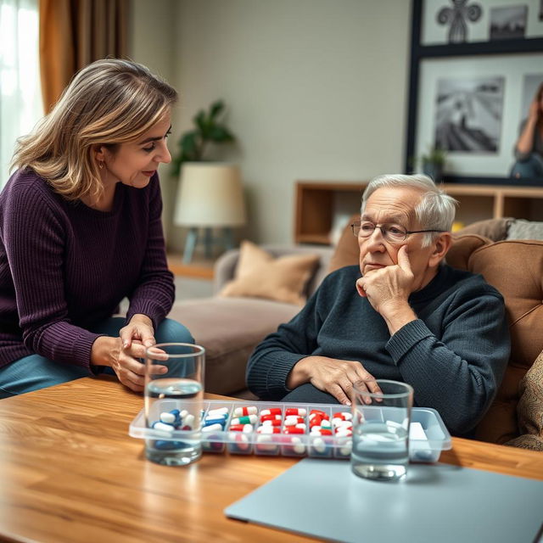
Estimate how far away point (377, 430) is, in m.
1.056
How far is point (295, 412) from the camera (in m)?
1.259
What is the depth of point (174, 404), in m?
1.125
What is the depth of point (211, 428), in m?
1.191
